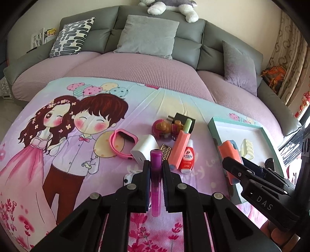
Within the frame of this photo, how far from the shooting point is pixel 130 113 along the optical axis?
283 millimetres

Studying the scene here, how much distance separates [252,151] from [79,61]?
93.5 centimetres

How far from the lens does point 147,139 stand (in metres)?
0.204

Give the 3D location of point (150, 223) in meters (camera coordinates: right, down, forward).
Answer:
(-0.006, 0.138, 0.145)

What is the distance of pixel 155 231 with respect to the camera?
5.40 inches

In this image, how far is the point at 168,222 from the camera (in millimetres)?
150

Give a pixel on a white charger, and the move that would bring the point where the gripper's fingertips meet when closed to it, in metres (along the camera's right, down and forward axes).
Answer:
(144,150), offset (-0.016, -0.008, 0.059)

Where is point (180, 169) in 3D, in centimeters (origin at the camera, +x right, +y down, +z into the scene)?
(4.8, 6.7, 21.0)

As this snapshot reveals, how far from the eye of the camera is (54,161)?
0.542 ft

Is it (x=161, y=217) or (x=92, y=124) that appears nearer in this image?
(x=161, y=217)

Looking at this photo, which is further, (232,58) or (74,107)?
(232,58)

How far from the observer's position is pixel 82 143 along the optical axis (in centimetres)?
21.1

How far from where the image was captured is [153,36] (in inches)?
23.98

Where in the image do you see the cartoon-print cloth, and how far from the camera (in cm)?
(58, 135), 20.2 cm

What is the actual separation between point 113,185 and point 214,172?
0.204 metres

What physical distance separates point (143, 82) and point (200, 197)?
1.459 feet

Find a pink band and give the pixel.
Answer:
(124,144)

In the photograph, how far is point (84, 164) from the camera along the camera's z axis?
184 mm

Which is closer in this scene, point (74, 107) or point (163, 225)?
point (163, 225)

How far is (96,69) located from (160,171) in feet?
1.837

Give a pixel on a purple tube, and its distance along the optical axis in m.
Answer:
[156,174], 0.104 m
